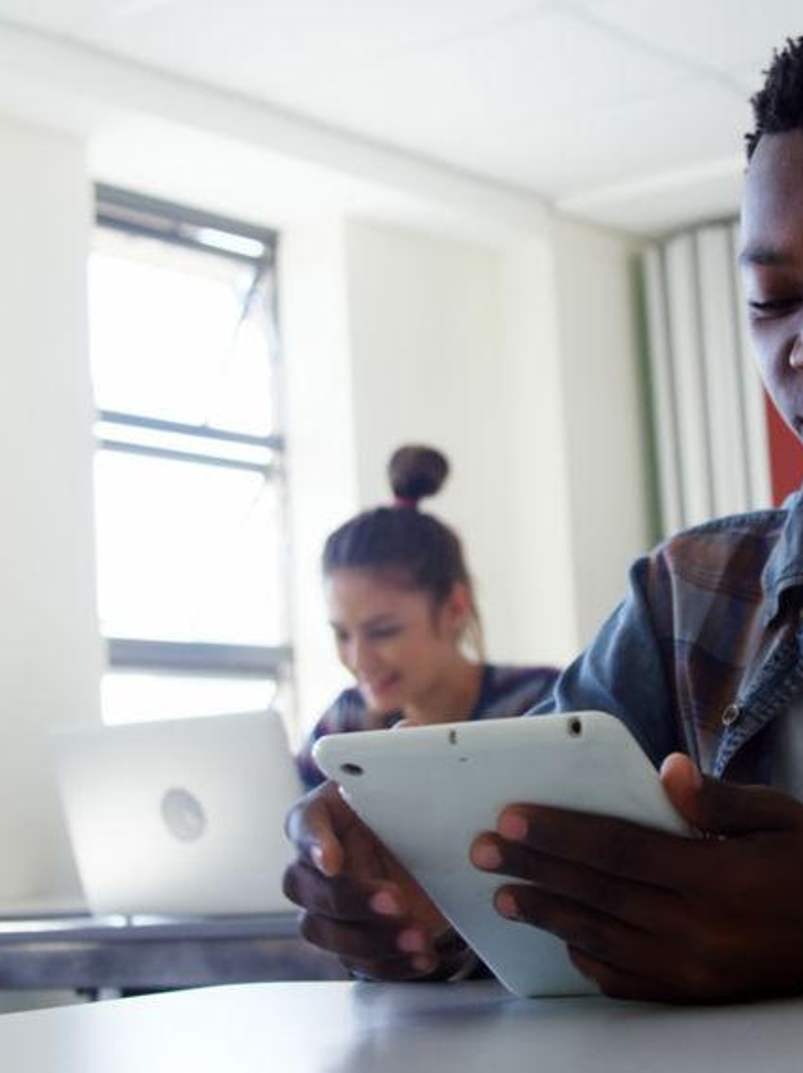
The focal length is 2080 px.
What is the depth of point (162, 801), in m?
3.010
